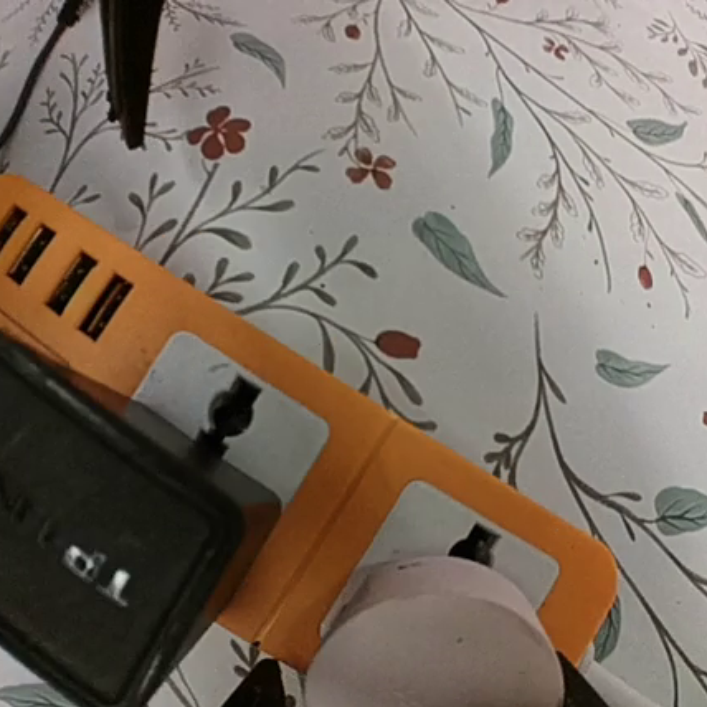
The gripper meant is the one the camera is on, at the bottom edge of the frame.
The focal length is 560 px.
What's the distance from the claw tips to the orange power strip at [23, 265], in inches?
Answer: approx 4.3 inches
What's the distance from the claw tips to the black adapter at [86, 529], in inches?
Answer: approx 2.5 inches
